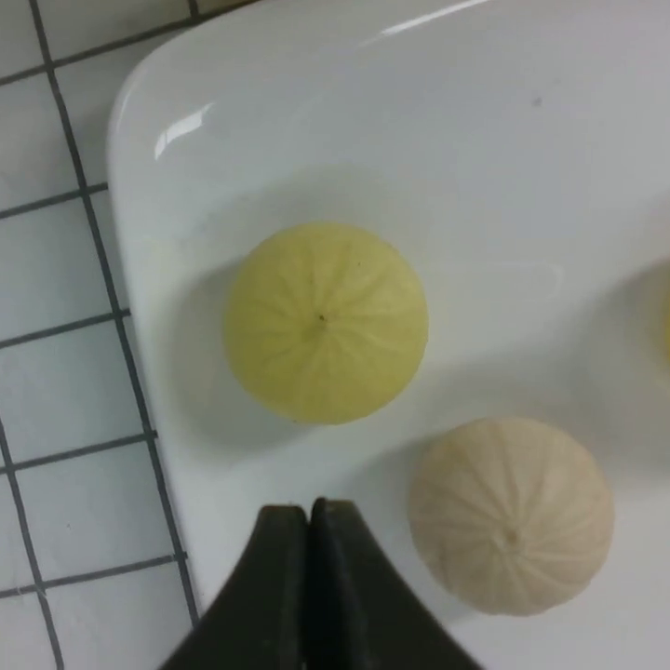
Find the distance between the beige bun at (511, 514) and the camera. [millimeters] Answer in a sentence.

The z-distance from the camera to the beige bun at (511, 514) is 200 millimeters.

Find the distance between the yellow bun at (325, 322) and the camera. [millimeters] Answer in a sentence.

The z-distance from the camera to the yellow bun at (325, 322) is 205 millimeters.

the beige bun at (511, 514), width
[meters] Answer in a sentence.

The breadth of the beige bun at (511, 514) is about 0.050 meters.

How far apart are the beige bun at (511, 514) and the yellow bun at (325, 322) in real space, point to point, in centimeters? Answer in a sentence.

The Euclidean distance from the beige bun at (511, 514) to the yellow bun at (325, 322) measures 6.3 centimeters.

